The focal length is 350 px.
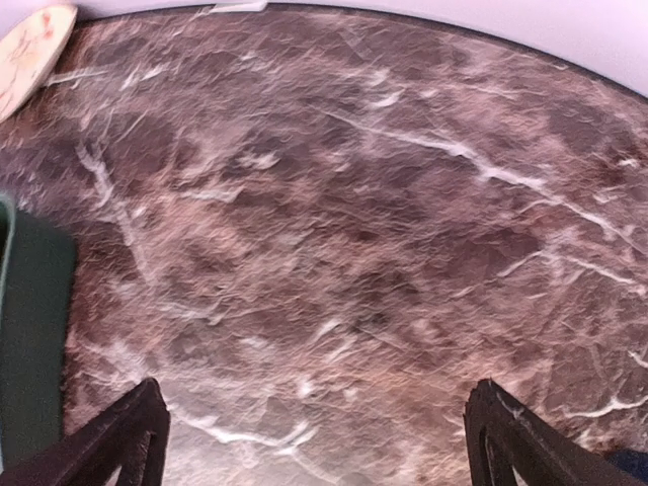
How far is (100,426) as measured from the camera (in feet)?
0.204

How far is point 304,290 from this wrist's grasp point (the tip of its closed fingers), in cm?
14.2

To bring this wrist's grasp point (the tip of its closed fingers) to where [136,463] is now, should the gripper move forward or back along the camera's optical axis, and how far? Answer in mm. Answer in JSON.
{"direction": "back", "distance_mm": 19}

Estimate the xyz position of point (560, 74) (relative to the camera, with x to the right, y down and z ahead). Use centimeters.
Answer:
(24.7, -17.0, 26.0)

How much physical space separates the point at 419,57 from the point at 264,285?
23.4cm

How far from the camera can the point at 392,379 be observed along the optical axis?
21.8cm

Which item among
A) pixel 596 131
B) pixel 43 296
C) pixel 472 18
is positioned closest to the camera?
pixel 43 296

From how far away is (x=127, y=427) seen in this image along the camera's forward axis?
7.0cm

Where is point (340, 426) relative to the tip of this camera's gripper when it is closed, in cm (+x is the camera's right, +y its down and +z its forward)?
(1.7, 7.3, 12.0)

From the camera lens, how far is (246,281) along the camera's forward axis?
0.237 metres

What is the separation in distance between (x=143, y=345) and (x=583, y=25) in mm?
500

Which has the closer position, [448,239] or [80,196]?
[448,239]

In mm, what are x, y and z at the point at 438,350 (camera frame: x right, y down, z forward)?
(85, 74, 220)

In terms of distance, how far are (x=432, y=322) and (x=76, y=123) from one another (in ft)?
1.212

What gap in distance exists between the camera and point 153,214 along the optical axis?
0.252m

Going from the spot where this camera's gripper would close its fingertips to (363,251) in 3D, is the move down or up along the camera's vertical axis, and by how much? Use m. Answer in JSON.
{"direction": "up", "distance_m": 0.046}

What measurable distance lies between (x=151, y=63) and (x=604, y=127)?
45.5 cm

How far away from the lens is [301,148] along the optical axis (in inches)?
10.04

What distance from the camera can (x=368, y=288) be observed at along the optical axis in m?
0.232

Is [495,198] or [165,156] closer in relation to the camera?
[495,198]

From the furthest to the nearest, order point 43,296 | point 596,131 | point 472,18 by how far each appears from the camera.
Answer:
point 472,18
point 596,131
point 43,296

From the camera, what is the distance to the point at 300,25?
28.2 cm

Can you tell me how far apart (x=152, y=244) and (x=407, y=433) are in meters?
0.232

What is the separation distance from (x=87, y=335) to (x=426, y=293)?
0.266 m

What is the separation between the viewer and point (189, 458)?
0.697ft

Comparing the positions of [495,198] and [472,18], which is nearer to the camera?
[495,198]

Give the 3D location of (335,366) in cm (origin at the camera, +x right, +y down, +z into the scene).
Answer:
(1.4, 8.2, 22.2)
